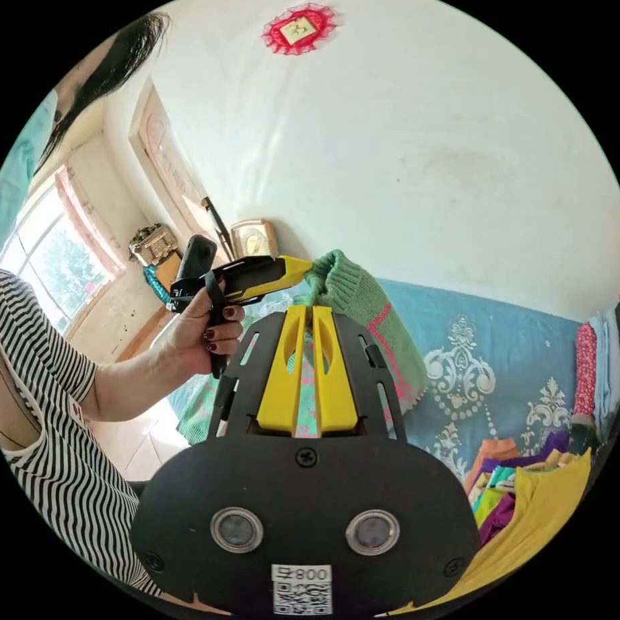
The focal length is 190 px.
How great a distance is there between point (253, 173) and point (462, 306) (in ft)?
3.526

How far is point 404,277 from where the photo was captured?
2.439ft

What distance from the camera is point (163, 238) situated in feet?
5.890

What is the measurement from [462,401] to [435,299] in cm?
39.2

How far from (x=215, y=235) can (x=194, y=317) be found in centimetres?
167.9

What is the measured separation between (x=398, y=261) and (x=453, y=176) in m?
0.392

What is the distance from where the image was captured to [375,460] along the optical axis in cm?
4.2

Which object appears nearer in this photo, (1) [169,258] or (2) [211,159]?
(2) [211,159]

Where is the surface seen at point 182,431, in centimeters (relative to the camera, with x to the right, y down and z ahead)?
(-49.6, 47.4, 54.2)

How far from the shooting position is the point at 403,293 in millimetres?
711

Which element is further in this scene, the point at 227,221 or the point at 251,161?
the point at 227,221

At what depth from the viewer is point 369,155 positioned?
469 mm

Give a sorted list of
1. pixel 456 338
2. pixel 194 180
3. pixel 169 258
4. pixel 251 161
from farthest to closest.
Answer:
pixel 169 258 → pixel 194 180 → pixel 251 161 → pixel 456 338

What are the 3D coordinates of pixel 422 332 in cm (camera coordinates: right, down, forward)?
(38.1, 7.6, 57.1)

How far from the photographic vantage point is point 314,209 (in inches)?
29.48

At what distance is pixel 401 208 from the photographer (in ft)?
1.799

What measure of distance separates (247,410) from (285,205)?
0.926 m

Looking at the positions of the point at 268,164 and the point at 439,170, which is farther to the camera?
the point at 268,164

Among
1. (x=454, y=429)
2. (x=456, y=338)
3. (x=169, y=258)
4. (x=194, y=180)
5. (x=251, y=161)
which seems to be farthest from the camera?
(x=169, y=258)

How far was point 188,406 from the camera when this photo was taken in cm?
60.3

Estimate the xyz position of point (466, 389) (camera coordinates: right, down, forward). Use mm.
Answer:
(448, 224, 397)

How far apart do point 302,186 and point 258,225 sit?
13.76 inches

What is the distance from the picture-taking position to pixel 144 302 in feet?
7.803
